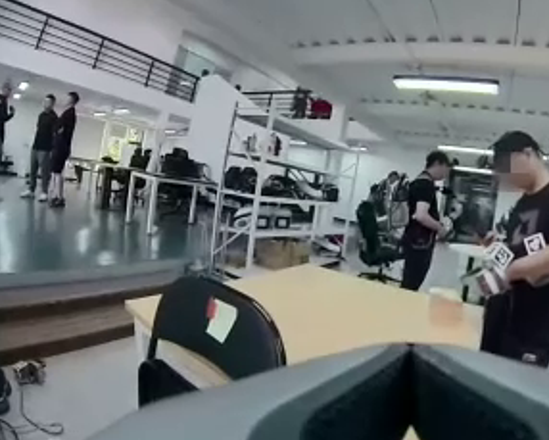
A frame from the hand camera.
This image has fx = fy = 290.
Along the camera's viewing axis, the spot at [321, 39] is 3.0 meters out.
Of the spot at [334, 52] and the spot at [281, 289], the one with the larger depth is the spot at [334, 52].
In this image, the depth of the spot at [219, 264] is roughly 3.3 meters.
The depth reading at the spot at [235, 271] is 3.2 meters.
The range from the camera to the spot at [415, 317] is 1.0 meters.
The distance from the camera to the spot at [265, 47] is 3.1 meters.
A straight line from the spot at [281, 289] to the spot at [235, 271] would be 2.0 meters long.
